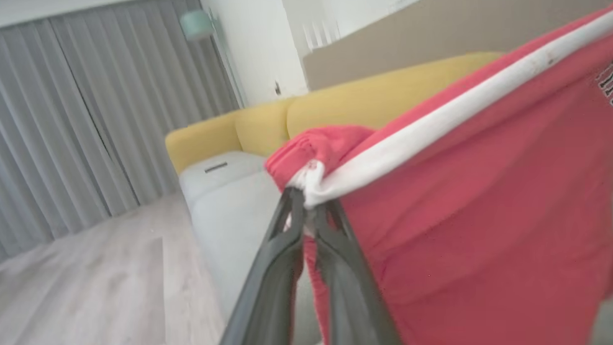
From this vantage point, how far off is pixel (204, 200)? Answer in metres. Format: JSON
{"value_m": 1.46}
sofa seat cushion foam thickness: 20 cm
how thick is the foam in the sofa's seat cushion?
20 cm
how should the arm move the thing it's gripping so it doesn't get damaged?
Move slowly, avoid snagging or overstretching it
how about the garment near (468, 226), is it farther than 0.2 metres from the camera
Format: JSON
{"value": false}
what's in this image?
A gripper holds up a red cloth with a white stripe in a room with a yellow and light grey sofa, grey curtains and a floor lamp.
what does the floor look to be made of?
Wood or wood-look planks
